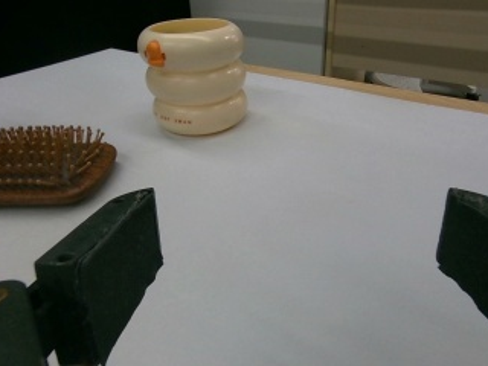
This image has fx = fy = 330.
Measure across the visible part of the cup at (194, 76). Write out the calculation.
Real size ≈ 9.5 cm
Endpoints: (147, 79), (244, 74)
Size in pixels = √((244 - 147)² + (79 - 74)²) = 97 px
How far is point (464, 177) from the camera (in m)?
0.27
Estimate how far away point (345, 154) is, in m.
0.30
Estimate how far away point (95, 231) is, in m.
0.07
